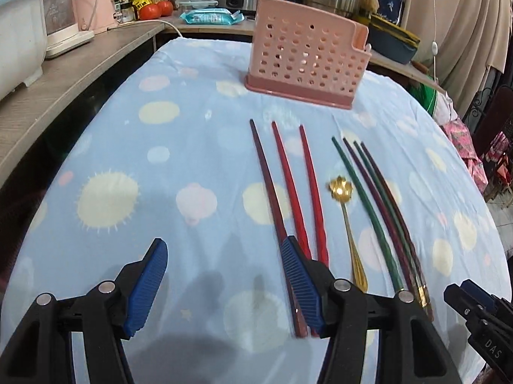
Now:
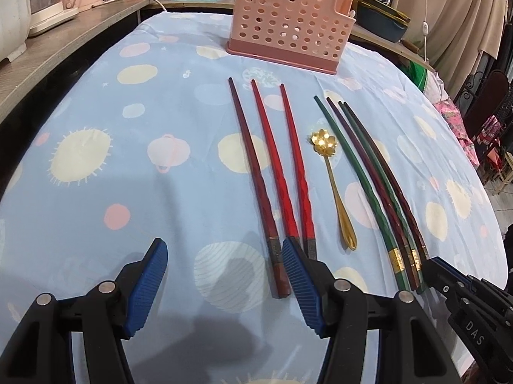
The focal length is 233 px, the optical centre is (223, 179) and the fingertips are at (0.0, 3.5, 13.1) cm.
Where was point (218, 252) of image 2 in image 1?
[244, 301]
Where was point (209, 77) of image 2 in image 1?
[230, 118]
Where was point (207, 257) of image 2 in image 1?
[235, 306]
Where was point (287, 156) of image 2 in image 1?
[307, 205]
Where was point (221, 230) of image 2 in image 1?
[247, 280]
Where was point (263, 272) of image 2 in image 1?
[285, 317]
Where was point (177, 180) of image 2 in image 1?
[206, 232]
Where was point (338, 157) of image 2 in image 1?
[354, 202]
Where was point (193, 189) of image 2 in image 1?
[221, 241]
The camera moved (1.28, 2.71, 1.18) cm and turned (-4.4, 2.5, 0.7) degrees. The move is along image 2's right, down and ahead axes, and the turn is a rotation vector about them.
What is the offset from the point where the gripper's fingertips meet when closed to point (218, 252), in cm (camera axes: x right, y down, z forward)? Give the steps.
In image 1: (244, 301)
Lens distortion: too large to triangulate
Depth ≈ 14.2 cm
Right of the camera ≈ -0.3 cm
Down from the camera ≈ 4.6 cm
Offset = (right, down, depth) - fingertips = (-0.3, 4.6, 14.2) - (0.0, 3.5, 13.1) = (-0.3, 1.1, 1.1) cm
Is that point where the fingertips would close? maybe
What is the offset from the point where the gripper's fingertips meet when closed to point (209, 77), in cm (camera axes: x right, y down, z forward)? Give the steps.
In image 1: (230, 118)
Lens distortion: too large to triangulate
Depth ≈ 26.3 cm
Right of the camera ≈ -1.7 cm
Down from the camera ≈ -12.5 cm
Offset = (right, down, depth) - fingertips = (-1.7, -12.5, 26.3) - (0.0, 3.5, 13.1) = (-1.7, -16.0, 13.2) cm
Is that point where the fingertips would close? no
